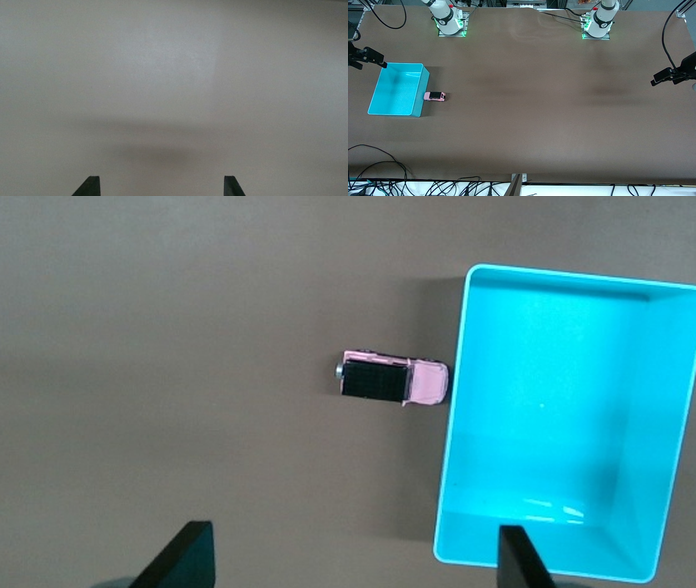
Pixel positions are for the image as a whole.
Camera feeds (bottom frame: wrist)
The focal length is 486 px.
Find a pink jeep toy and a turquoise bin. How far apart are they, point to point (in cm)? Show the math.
Pink jeep toy: at (390, 379), depth ~ 54.6 cm
Turquoise bin: at (672, 429), depth ~ 48.5 cm
Offset in the image plane ~ 28.9 cm
Depth offset = 54.6 - 48.5 = 6.1 cm
Straight-line distance = sqrt(offset in the image plane**2 + depth offset**2) = sqrt(28.9**2 + 6.1**2) = 29.5 cm
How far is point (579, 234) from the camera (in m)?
0.536
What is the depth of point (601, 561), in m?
0.520
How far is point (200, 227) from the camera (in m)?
0.552
